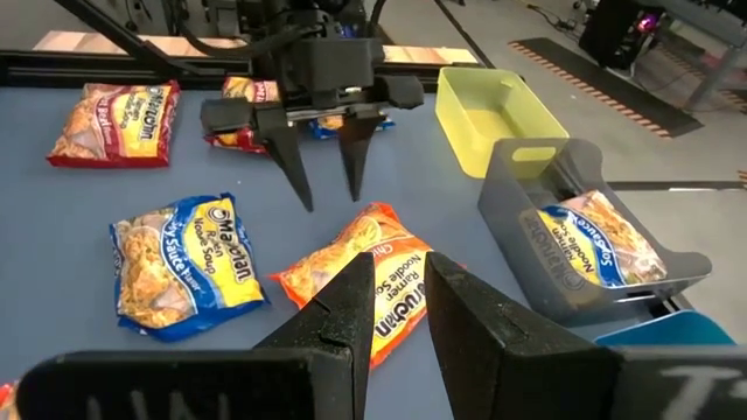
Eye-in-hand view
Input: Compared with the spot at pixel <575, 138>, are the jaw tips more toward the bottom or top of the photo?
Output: Bottom.
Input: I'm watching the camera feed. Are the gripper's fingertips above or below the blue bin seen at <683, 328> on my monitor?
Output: Above.
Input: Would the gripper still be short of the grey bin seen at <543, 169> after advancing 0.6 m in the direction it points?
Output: No.
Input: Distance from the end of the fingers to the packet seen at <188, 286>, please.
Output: Around 0.253 m.
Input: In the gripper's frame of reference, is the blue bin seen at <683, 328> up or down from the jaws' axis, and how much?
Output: Down 0.150 m.
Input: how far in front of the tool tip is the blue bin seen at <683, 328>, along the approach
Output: Around 0.163 m.
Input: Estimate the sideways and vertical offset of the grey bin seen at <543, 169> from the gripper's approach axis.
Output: Right 0.210 m / down 0.070 m.
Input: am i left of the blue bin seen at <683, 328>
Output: Yes.
